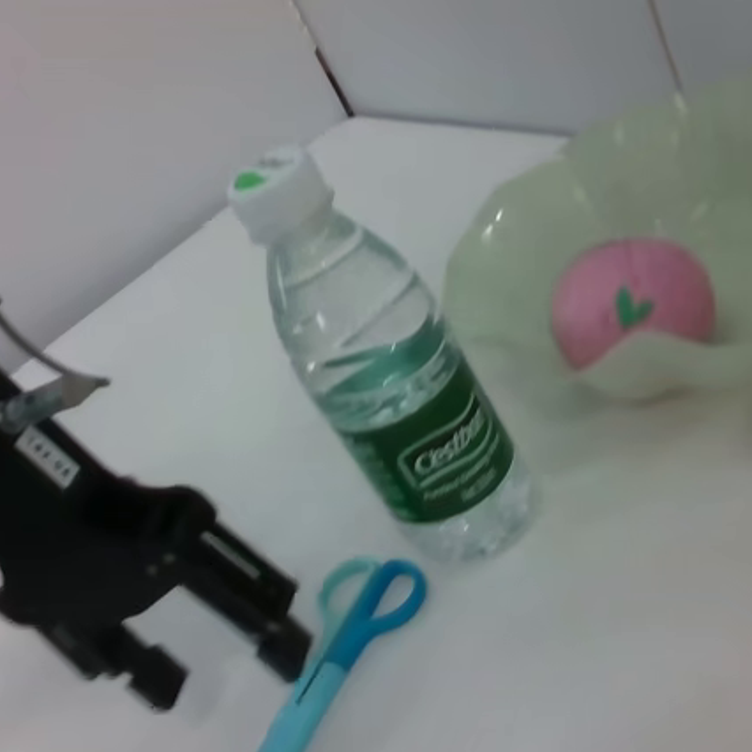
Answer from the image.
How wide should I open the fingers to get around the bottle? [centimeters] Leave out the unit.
5.3

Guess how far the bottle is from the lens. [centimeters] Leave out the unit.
36.2

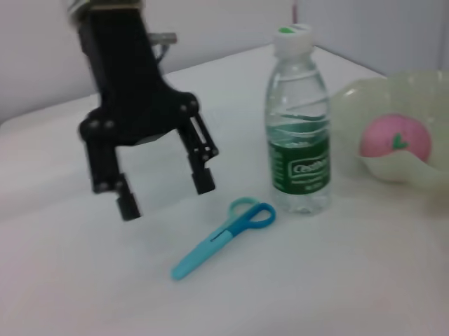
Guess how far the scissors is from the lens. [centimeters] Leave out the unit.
41.3

